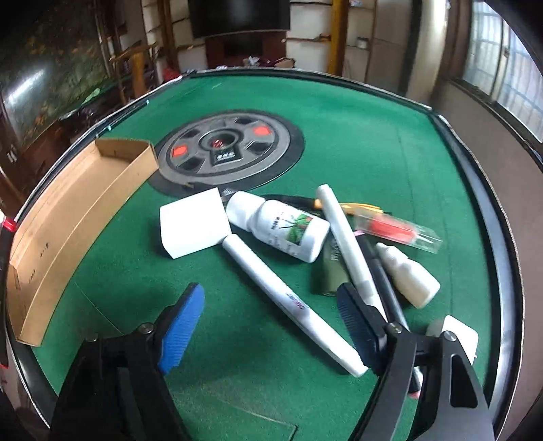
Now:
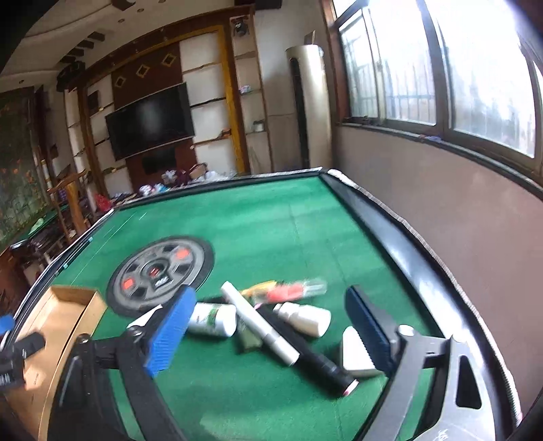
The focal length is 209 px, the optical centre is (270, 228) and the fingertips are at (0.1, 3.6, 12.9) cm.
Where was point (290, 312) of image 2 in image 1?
[400, 261]
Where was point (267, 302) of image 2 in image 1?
[370, 233]
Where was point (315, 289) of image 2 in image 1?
[425, 243]
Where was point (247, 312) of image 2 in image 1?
[349, 240]
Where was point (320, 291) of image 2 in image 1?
[431, 248]
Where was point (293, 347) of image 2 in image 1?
[384, 309]
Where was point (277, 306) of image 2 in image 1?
[381, 245]
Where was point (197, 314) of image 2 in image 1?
[275, 216]
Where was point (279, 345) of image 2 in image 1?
[374, 303]
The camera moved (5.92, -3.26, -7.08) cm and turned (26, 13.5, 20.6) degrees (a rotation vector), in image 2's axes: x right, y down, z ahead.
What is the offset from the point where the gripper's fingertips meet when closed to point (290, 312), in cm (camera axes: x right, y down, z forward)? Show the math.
Same point in image 1: (400, 261)
Lens distortion: too large to triangulate
Estimated depth ≈ 21.3 cm
Right of the camera ≈ 2.2 cm
Down from the camera ≈ 9.1 cm
From the fingertips = (right, down, depth) - fingertips = (2.2, 9.1, 21.3) - (0.1, 3.6, 12.9) = (2.1, 5.5, 8.4) cm
If I closed now, would that point be between the fingertips? no
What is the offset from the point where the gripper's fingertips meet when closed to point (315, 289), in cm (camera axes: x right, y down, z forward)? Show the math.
Same point in image 1: (425, 243)
Lens distortion: too large to triangulate
Estimated depth ≈ 24.2 cm
Right of the camera ≈ 5.4 cm
Down from the camera ≈ 7.4 cm
From the fingertips = (right, down, depth) - fingertips = (5.4, 7.4, 24.2) - (0.1, 3.6, 12.9) = (5.3, 3.8, 11.3) cm
If I closed now, would that point be between the fingertips? no
